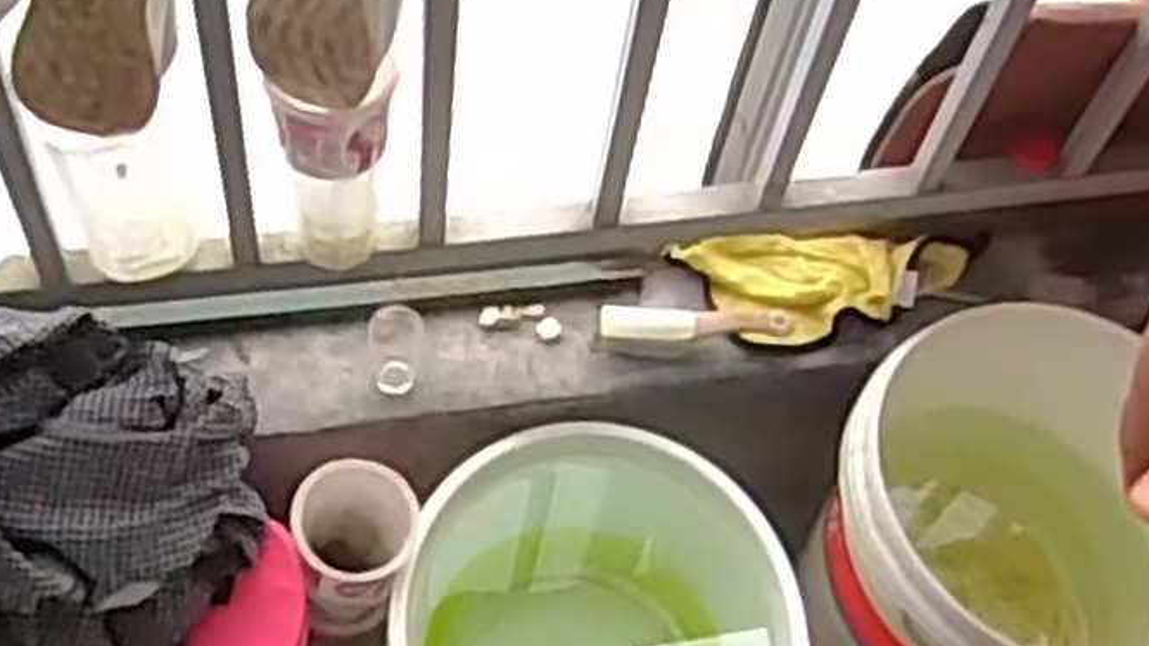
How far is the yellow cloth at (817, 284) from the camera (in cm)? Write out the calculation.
Endpoints: (667, 256), (967, 256)
Physical size ≈ 25.2 cm
Apparent size = 967 - 667 = 300 px
Focal length ≈ 1380 px
Depth = focal length × physical size / apparent size = 1380 × 25.2 / 300 = 115.9 cm
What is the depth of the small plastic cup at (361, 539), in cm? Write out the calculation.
Endpoints: (352, 458), (352, 638)
Physical size ≈ 13.4 cm
Apparent size = 638 - 458 = 180 px
Depth = focal length × physical size / apparent size = 1380 × 13.4 / 180 = 102.7 cm
